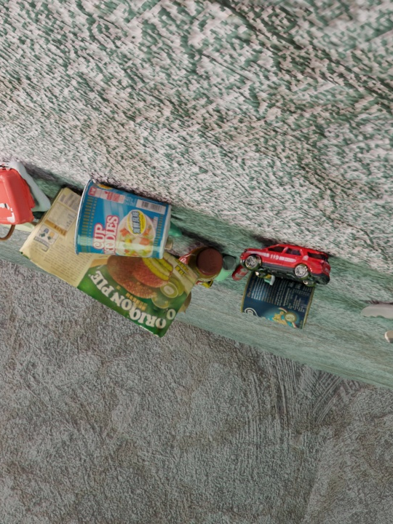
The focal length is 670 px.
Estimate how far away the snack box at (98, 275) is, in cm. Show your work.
Opposite edges: (43, 215), (185, 308)
True size ≈ 24.7 cm
Apparent size = √((185 − 43)² + (308 − 215)²) = 170 px
Distance = focal length × true size ÷ apparent size = 670 × 24.7 ÷ 170 = 97.3 cm
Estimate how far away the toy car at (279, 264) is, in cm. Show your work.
Opposite edges: (241, 253), (330, 274)
True size ≈ 11.9 cm
Apparent size = √((330 − 241)² + (274 − 253)²) = 91 px
Distance = focal length × true size ÷ apparent size = 670 × 11.9 ÷ 91 = 87.6 cm
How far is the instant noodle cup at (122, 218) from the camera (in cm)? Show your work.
Opposite edges: (77, 219), (169, 218)
True size ≈ 11.8 cm
Apparent size = √((169 − 77)² + (219 − 218)²) = 92 px
Distance = focal length × true size ÷ apparent size = 670 × 11.8 ÷ 92 = 85.9 cm
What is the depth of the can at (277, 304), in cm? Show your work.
Opposite edges: (244, 289), (309, 308)
True size ≈ 11.4 cm
Apparent size = √((309 − 244)² + (308 − 289)²) = 68 px
Distance = focal length × true size ÷ apparent size = 670 × 11.4 ÷ 68 = 112.3 cm
